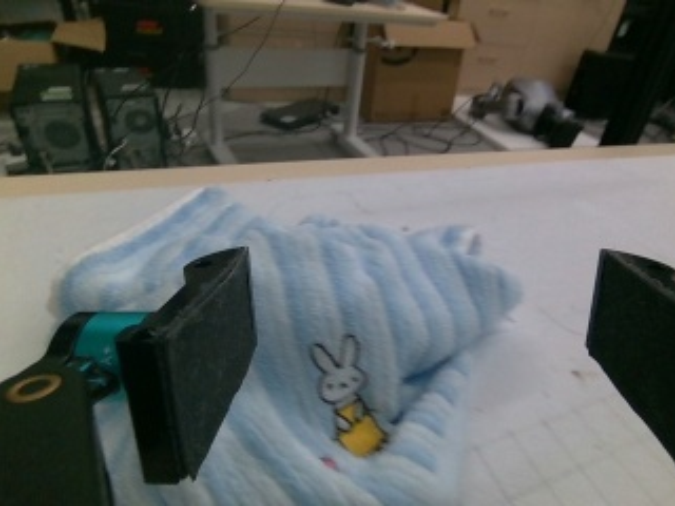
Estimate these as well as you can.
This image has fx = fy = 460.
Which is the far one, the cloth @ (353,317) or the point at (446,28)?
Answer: point at (446,28)
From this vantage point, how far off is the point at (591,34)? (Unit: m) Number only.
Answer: 2.80
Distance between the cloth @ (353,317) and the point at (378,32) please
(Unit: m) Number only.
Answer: 2.20
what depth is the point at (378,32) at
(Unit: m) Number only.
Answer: 2.11
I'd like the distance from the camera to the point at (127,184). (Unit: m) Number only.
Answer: 0.37
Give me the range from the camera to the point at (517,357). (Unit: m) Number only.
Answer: 0.24
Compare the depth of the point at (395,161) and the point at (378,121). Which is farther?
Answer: point at (378,121)
